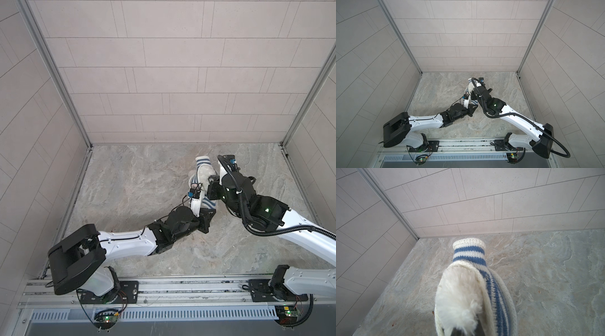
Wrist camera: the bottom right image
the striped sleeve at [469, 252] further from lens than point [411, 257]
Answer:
No
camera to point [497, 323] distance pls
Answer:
3.3 inches
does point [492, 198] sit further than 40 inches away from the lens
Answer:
No
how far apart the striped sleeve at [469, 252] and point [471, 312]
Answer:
2.6 inches
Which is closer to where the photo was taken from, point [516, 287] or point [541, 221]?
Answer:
Point [516, 287]
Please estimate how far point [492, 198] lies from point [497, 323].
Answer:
20.0 inches
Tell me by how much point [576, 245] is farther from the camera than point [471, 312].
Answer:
13.1 inches
